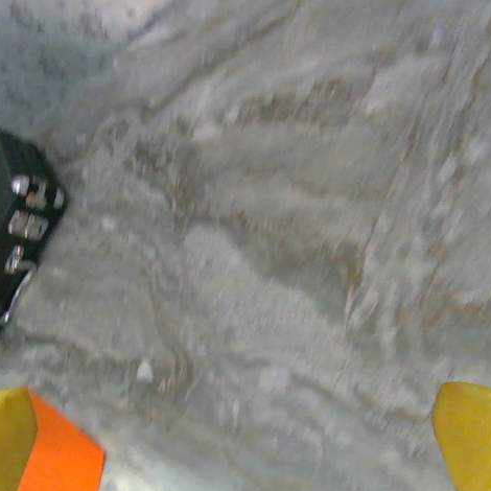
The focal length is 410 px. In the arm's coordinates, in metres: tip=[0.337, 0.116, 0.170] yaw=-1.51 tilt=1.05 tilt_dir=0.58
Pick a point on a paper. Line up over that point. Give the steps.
Paper: at (56, 464)
Going straight down, the gripper lands at: (437, 415)
Error right in the picture ≈ -0.361 m
Error up in the picture ≈ -0.034 m
Picture right, in the arm's axes = (cos(yaw), sin(yaw)) = (cos(-1.51), sin(-1.51)) = (0.061, -0.998)
Picture up, in the arm's axes = (-sin(yaw), cos(yaw)) = (0.998, 0.061)
Move = error right * picture right + error up * picture up = -0.361 * (0.061, -0.998) + (-0.034) * (0.998, 0.061) = (-0.056, 0.358) m
New position = tip + move = (0.337, 0.116) + (-0.056, 0.358) = (0.281, 0.474) m
Length of the move = sqrt((-0.056)^2 + 0.358^2) = 0.362 m
Lined up already (within 0.02 m)? 0.362 >= 0.02, so no
